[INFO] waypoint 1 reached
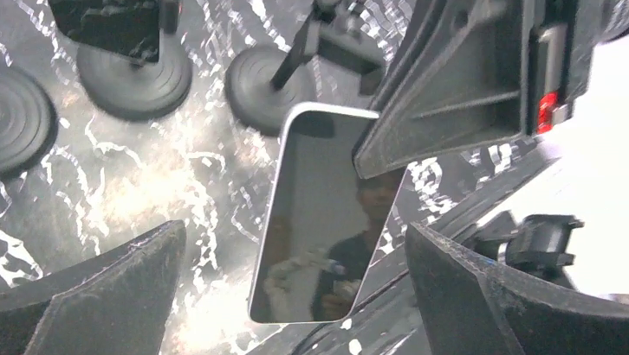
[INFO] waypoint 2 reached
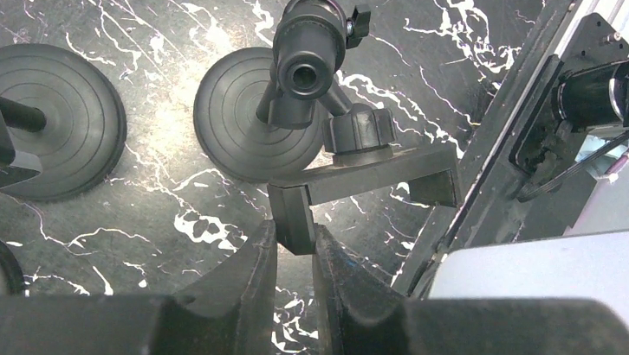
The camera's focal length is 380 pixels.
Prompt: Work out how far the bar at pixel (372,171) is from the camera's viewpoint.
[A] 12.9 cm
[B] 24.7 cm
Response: [A]

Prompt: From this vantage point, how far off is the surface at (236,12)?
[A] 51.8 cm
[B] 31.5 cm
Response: [B]

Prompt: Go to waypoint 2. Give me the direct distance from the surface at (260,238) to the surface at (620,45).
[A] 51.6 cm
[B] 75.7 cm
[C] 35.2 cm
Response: [A]

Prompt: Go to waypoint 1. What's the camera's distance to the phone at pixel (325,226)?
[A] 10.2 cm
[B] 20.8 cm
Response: [B]

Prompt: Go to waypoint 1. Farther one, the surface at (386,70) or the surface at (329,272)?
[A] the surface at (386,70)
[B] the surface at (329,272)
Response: [A]

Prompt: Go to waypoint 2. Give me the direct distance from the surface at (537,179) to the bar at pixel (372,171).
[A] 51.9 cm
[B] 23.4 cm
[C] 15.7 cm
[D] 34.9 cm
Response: [D]

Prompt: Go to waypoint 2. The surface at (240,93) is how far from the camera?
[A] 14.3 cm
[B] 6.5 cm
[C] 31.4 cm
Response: [C]

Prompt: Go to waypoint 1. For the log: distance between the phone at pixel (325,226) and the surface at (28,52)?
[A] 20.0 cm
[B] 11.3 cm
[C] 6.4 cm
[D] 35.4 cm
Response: [D]

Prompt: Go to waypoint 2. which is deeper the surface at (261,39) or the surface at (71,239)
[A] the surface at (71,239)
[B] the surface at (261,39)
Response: [B]

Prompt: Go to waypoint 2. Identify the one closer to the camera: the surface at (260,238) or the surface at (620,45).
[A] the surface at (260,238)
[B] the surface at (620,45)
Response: [A]

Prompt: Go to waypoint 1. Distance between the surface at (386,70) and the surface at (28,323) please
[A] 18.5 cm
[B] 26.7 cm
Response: [B]

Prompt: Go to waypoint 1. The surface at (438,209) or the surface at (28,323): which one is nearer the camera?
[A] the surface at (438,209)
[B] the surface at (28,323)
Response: [B]

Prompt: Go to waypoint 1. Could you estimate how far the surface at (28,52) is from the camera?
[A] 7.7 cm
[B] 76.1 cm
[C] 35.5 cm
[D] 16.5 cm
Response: [C]

